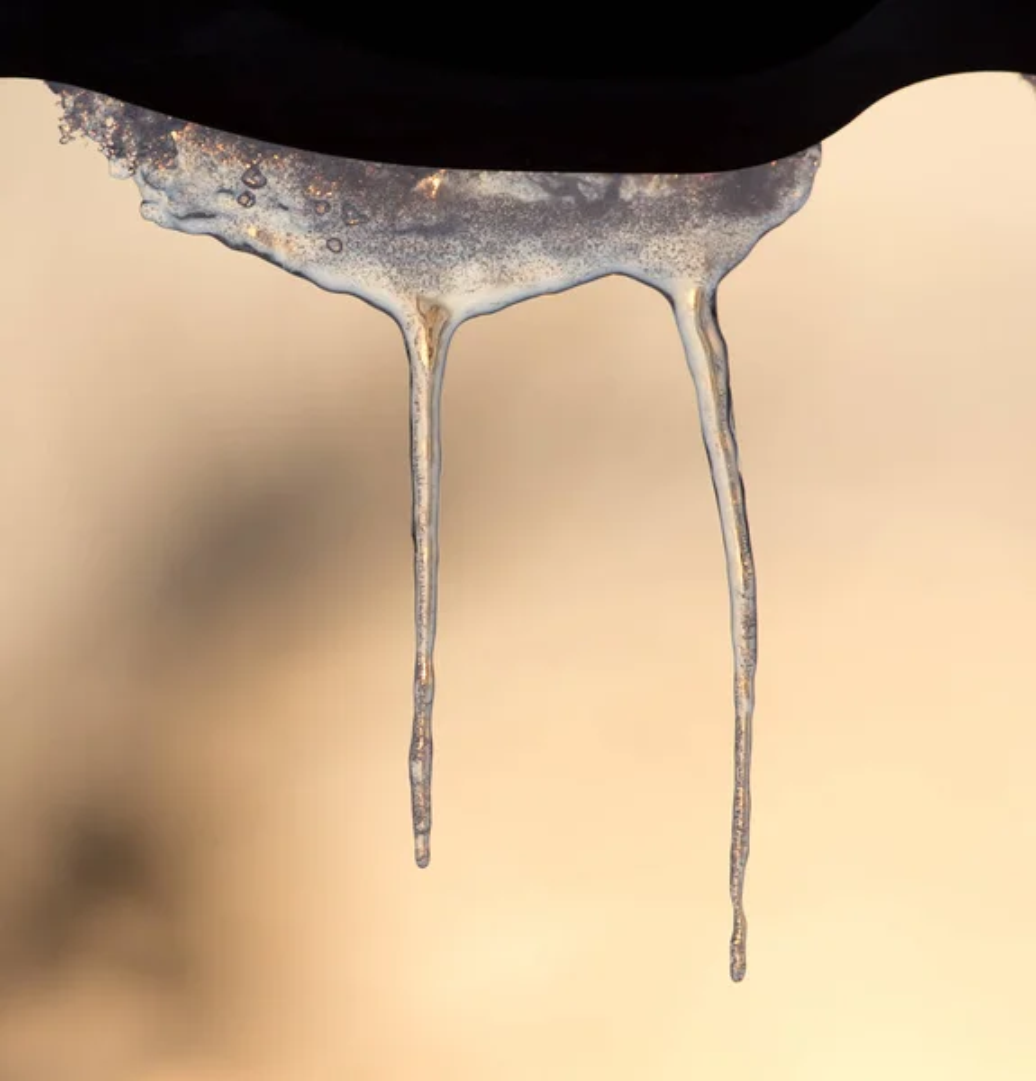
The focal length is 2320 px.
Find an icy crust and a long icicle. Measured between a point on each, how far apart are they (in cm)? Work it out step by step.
Icy crust: pixel (436, 215), depth ≈ 47.5 cm
Long icicle: pixel (736, 564), depth ≈ 49.0 cm
Offset in the image plane ≈ 9.5 cm
Depth offset = 49.0 - 47.5 = 1.5 cm
Distance = √(offset in the image plane² + depth offset²) = √(9.5² + 1.5²) = 9.6 cm
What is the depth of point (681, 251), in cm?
48.3
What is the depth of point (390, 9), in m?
0.349
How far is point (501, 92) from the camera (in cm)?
36.2
